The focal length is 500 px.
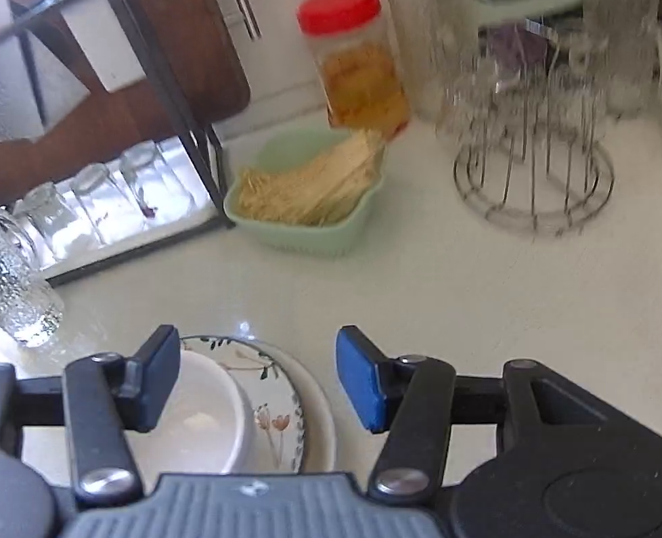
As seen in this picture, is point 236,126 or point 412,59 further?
point 236,126

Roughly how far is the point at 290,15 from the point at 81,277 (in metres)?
0.397

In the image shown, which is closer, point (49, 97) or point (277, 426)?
point (277, 426)

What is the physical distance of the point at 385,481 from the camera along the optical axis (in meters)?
0.059

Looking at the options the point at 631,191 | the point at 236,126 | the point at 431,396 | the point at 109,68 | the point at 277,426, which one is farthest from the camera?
the point at 236,126

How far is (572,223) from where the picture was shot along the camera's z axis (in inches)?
16.71

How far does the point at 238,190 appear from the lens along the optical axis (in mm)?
471

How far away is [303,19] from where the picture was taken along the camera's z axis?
0.475 meters

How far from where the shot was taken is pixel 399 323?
0.409m

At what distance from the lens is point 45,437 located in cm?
40.0

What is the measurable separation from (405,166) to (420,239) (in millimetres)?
109

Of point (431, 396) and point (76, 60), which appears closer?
point (431, 396)

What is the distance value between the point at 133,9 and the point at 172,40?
0.244ft

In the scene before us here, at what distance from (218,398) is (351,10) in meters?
0.387

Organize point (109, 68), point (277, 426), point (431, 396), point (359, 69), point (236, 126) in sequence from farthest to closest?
point (236, 126) > point (359, 69) > point (109, 68) > point (277, 426) > point (431, 396)

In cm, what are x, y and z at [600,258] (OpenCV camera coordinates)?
(23.9, -0.3, 39.6)

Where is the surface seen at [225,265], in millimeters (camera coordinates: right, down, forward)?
(-106, -3, 495)

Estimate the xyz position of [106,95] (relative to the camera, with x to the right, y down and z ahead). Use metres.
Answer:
(-0.243, -0.189, 0.482)

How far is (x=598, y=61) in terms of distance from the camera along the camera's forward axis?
0.404m

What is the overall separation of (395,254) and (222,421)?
8.86 inches

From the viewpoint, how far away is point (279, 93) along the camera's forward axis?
601mm

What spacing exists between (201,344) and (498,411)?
1.050 feet

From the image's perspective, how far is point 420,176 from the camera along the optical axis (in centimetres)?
51.4
